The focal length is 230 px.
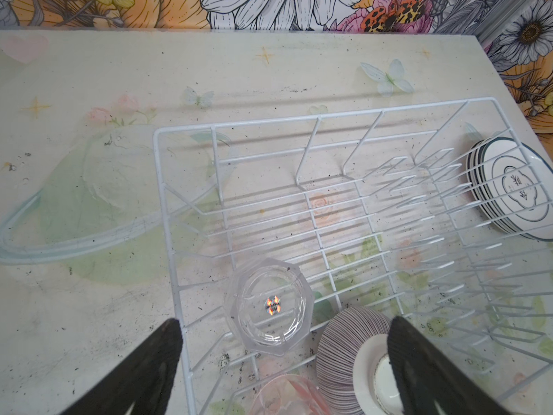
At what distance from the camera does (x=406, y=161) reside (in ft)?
1.305

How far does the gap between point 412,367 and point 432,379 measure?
1.0cm

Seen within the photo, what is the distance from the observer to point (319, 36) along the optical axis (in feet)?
1.461

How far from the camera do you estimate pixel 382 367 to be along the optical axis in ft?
0.695

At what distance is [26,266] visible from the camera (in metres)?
0.254

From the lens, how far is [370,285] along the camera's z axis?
32.0 centimetres

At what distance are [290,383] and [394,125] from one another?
41.4 cm

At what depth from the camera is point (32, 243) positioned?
26.1 centimetres

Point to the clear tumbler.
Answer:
(271,309)

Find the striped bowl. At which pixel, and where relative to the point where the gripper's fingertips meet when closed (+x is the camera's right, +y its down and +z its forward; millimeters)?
[351,341], offset (72, 77, 140)

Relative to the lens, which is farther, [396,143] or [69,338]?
[396,143]

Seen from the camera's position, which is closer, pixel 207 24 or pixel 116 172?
pixel 116 172

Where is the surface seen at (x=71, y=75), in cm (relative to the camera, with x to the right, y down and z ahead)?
(-27.9, -16.9, 32.4)

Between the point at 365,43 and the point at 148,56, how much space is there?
0.411m

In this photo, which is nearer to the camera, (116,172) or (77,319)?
(77,319)

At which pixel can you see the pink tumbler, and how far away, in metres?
(286, 395), 0.265 metres

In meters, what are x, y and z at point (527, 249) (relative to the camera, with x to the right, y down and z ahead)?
(0.445, 0.070, 0.394)

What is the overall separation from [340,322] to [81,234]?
303mm

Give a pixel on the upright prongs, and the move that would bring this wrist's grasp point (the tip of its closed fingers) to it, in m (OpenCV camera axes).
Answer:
(408, 198), offset (0.215, -0.063, 0.280)

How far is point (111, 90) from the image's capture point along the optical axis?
1.078ft

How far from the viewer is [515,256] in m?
0.385
